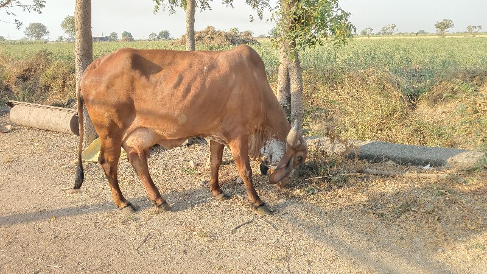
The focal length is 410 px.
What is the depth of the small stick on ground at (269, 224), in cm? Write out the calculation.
Endpoints: (260, 218), (278, 231)
Actual size ≈ 26.7 cm
Size in the image = √((278 − 260)² + (231 − 218)²) = 22 px
Depth = focal length × actual size / size in the image = 410 × 26.7 / 22 = 497.6 cm
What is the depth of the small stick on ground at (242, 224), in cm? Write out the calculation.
Endpoints: (230, 232), (254, 217)
Actual size ≈ 34.0 cm
Size in the image = √((254 − 230)² + (232 − 217)²) = 28 px
Depth = focal length × actual size / size in the image = 410 × 34.0 / 28 = 497.9 cm
